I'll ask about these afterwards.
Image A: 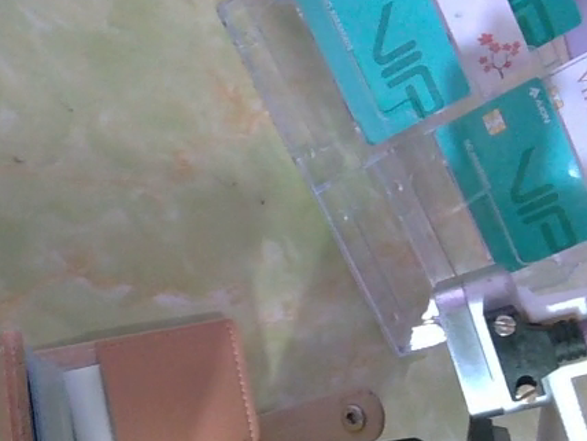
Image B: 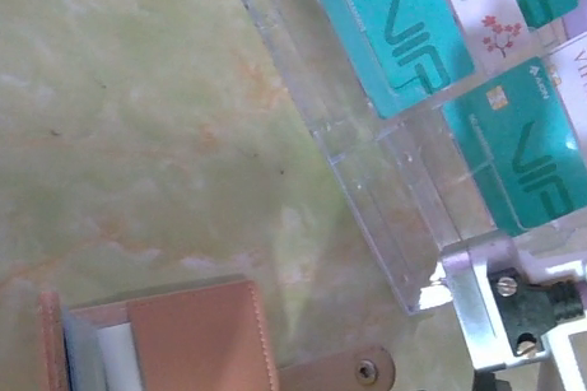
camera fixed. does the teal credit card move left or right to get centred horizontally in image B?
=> left
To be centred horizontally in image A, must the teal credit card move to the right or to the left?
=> left
